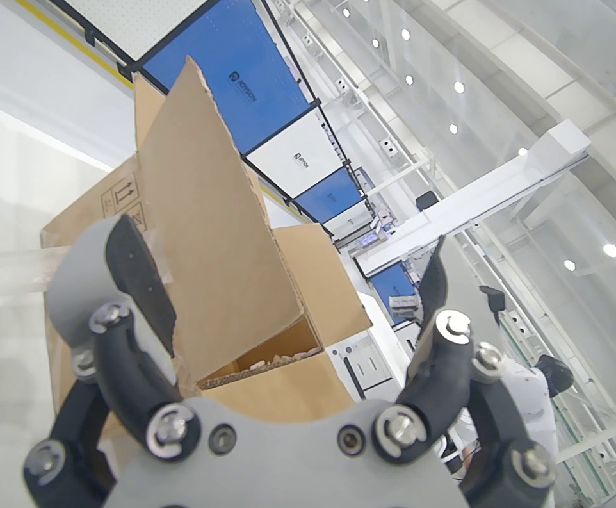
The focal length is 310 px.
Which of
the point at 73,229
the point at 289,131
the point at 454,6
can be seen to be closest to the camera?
the point at 73,229

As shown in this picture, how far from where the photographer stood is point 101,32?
171.5 cm

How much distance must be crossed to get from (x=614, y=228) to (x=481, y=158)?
2433 millimetres

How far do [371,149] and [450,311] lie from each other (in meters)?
7.31

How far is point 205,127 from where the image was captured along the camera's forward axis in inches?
8.27

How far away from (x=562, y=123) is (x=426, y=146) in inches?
107.93

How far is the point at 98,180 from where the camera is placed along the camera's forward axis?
440 mm

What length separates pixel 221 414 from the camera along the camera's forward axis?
0.209ft

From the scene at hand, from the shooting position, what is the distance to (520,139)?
16.718ft

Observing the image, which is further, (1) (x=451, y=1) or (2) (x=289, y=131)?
(1) (x=451, y=1)

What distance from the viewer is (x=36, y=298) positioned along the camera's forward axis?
0.958 ft

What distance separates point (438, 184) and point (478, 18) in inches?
121.55

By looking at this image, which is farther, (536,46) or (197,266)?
(536,46)

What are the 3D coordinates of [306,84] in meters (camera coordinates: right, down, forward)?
(-0.008, -1.617, 2.786)

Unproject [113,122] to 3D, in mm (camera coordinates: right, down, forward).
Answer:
(-1145, -770, 1628)

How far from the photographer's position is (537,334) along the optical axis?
6.28m

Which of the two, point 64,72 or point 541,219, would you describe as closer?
point 64,72

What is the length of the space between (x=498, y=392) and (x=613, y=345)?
315.44 inches

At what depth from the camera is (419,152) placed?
22.253 ft

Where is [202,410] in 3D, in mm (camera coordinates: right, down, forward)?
(-22, 33, 64)

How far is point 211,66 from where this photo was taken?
2.23 meters

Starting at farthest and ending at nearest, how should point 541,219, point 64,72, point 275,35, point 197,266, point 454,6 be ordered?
point 541,219, point 454,6, point 275,35, point 64,72, point 197,266

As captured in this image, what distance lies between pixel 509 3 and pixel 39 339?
21.474 ft
